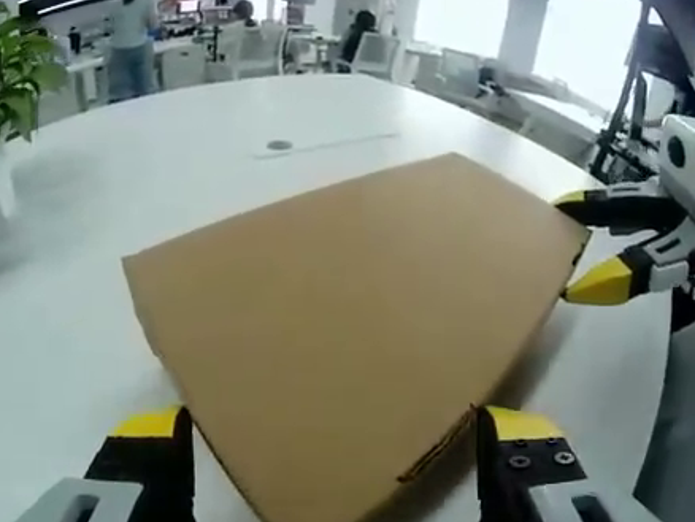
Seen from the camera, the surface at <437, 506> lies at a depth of 15.2 centimetres.
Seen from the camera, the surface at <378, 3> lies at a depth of 276.1 centimetres.
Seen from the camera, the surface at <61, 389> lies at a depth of 15.9 centimetres.
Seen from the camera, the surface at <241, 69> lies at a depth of 241.2 centimetres.
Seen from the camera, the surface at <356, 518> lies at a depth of 7.5 centimetres.
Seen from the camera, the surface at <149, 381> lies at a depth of 18.6 centimetres.
